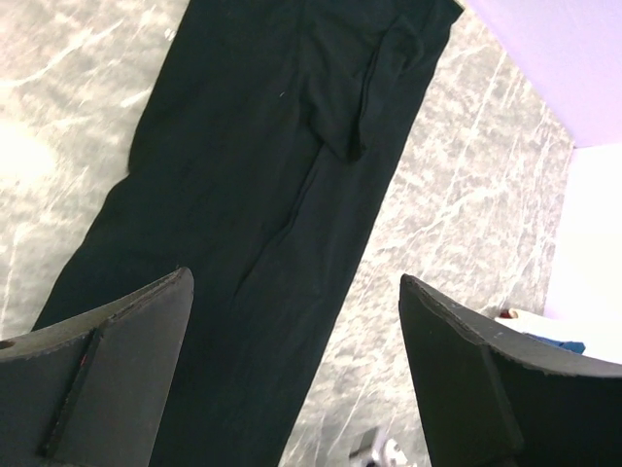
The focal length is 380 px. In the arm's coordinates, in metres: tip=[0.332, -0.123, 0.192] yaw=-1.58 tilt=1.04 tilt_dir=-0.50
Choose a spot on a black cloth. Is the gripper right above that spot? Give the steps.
Black cloth: at (277, 121)
Spot straight below the gripper: (156, 254)
Offset right in the image ≈ 0.104 m
Offset up in the image ≈ 0.118 m
Image right, in the arm's axes = (cos(yaw), sin(yaw)) = (cos(-1.58), sin(-1.58)) = (-0.009, -1.000)
Image up, in the arm's axes = (-sin(yaw), cos(yaw)) = (1.000, -0.009)
Move = offset right × image right + offset up × image up = 0.104 × (-0.009, -1.000) + 0.118 × (1.000, -0.009) = (0.117, -0.105) m
Goal = tip + move = (0.332, -0.123) + (0.117, -0.105) = (0.449, -0.228) m
Distance to move = √(0.117² + (-0.105)²) = 0.157 m
Lined up (within 0.02 m)? 0.157 ≥ 0.02, so no
